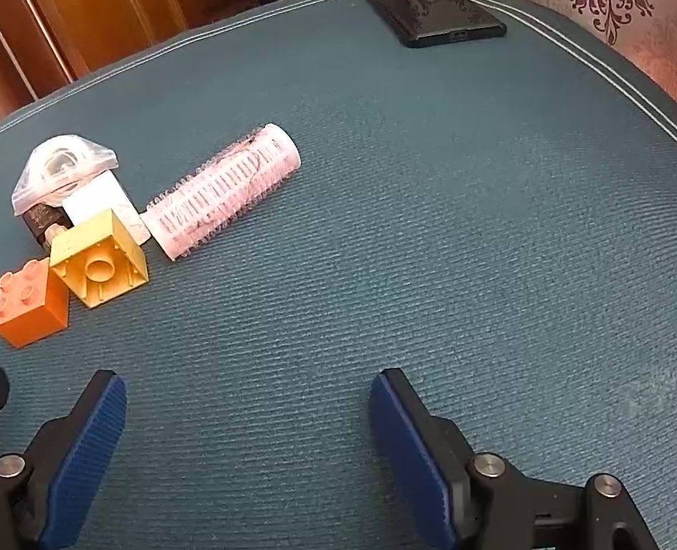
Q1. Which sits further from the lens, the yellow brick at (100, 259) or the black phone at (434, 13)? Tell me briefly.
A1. The black phone.

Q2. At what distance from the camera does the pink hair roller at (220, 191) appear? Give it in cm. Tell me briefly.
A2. Around 16.9 centimetres.

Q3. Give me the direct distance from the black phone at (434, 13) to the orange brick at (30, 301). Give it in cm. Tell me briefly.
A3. About 32.4 centimetres apart.

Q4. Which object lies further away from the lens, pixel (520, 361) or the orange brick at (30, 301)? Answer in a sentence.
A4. The orange brick at (30, 301) is the more distant one.

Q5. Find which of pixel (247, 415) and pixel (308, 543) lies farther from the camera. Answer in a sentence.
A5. It's pixel (247, 415).

